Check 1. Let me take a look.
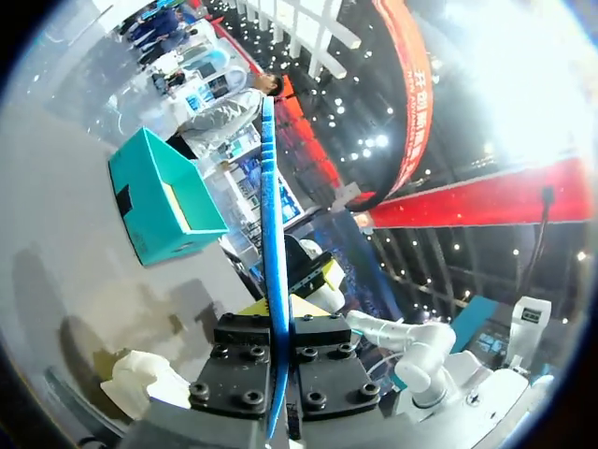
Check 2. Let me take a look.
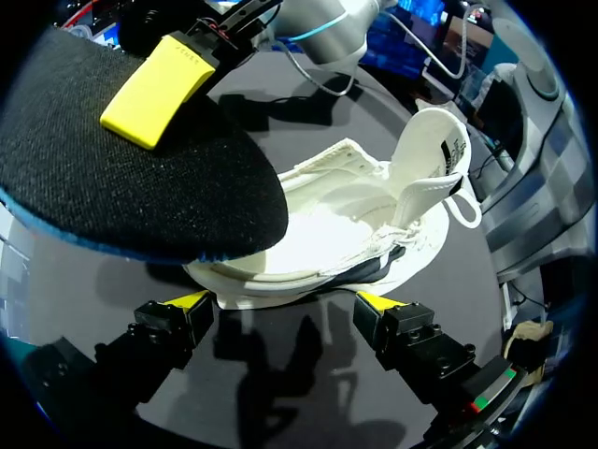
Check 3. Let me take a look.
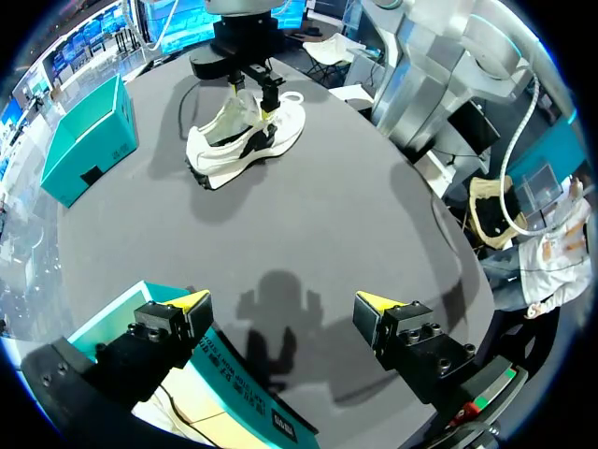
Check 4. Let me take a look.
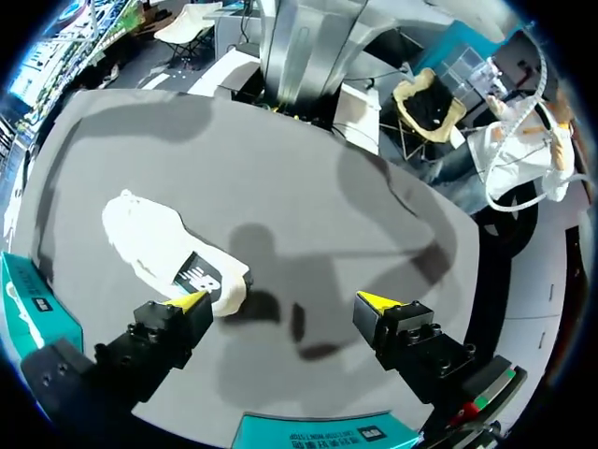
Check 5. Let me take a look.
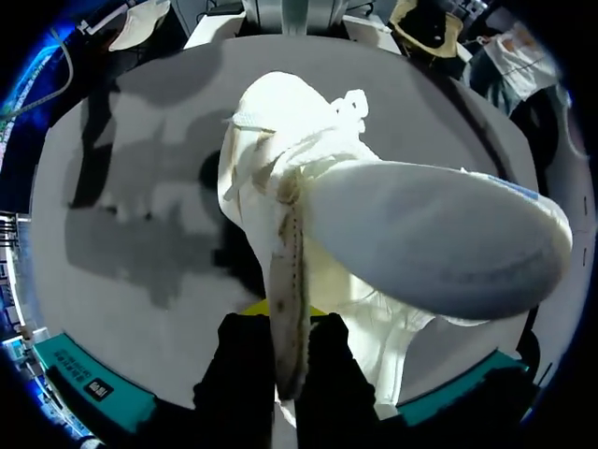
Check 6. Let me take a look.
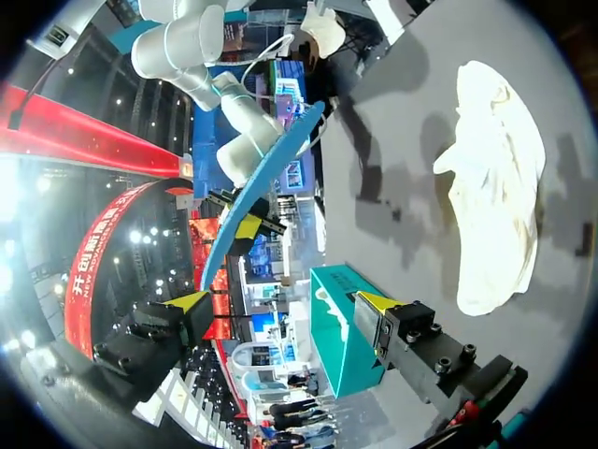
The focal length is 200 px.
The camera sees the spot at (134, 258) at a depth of 3878 millimeters.
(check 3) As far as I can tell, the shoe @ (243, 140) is 318 millimeters from the camera.
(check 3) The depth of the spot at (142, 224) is 313 millimeters.
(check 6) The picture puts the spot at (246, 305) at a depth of 6367 millimeters.
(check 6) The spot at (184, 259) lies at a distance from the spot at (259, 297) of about 2943 millimeters.
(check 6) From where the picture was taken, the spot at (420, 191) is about 317 millimeters away.
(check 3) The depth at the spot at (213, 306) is 285 millimeters.
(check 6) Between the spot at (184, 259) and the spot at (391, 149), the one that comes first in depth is the spot at (391, 149).
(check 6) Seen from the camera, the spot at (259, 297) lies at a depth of 6432 millimeters.
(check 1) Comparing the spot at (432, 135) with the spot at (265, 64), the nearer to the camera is the spot at (432, 135).
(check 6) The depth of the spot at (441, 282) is 264 millimeters.
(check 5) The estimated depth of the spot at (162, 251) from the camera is 191 millimeters.
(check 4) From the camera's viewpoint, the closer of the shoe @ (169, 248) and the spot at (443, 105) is the shoe @ (169, 248).
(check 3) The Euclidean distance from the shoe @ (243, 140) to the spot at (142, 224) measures 260 millimeters.
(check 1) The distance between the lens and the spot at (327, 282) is 207 millimeters.
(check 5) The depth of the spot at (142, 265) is 189 millimeters.
